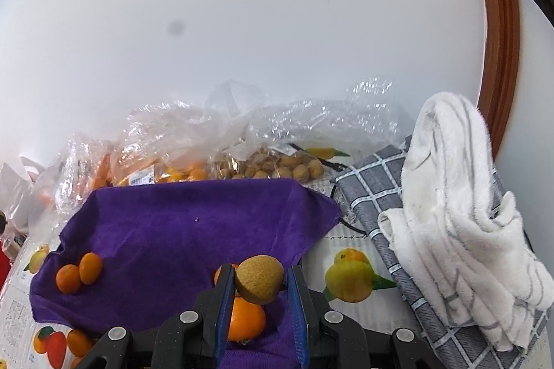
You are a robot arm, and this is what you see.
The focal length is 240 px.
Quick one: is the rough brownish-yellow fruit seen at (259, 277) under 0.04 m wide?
Yes.
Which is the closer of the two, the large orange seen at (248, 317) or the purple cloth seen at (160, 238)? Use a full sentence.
Checking the large orange seen at (248, 317) against the purple cloth seen at (160, 238), the one with less depth is the large orange.
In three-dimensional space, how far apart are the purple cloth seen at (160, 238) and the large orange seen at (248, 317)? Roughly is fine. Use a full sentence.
In the real scene, the purple cloth seen at (160, 238) and the large orange seen at (248, 317) are separated by 0.17 m, point to point.
